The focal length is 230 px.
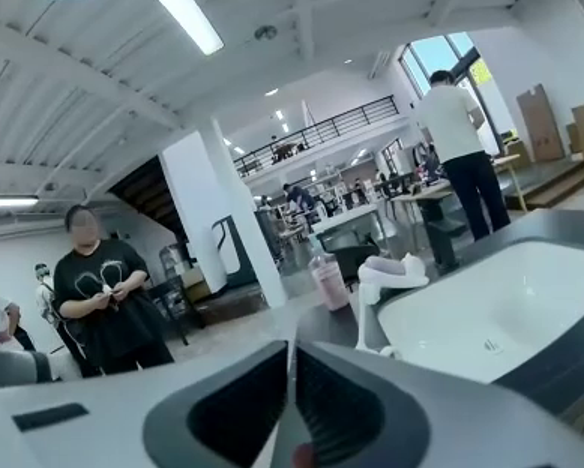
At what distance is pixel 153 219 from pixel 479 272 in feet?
16.754

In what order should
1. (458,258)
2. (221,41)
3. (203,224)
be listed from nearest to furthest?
(458,258) < (221,41) < (203,224)

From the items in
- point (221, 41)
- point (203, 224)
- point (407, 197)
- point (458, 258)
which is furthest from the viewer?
point (203, 224)

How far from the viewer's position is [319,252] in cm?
50.7

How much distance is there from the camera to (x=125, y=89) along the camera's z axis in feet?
5.572

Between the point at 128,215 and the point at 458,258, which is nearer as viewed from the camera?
the point at 458,258

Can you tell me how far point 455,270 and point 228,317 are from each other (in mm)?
3041

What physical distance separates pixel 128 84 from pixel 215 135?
115.7cm

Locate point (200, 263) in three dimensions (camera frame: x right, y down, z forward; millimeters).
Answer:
(-1301, 418, 3074)

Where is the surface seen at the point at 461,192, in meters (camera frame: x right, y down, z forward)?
(1.402, -0.340, 1.615)

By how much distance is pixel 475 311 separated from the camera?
0.977 ft

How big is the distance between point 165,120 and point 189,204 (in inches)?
48.40

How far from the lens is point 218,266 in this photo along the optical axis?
3.326 m

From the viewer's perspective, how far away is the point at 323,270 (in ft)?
1.639

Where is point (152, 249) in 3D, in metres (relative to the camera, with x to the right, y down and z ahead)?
(-3.207, 0.365, 4.715)

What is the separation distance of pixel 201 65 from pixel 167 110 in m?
0.783

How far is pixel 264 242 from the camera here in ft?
9.138

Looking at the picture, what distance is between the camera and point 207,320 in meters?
3.068

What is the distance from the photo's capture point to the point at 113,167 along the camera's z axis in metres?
2.808

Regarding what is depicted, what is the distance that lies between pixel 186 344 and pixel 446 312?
3.149m

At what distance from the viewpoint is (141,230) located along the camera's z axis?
182.67 inches

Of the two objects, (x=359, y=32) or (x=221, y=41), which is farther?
(x=359, y=32)

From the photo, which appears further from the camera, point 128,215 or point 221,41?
point 128,215
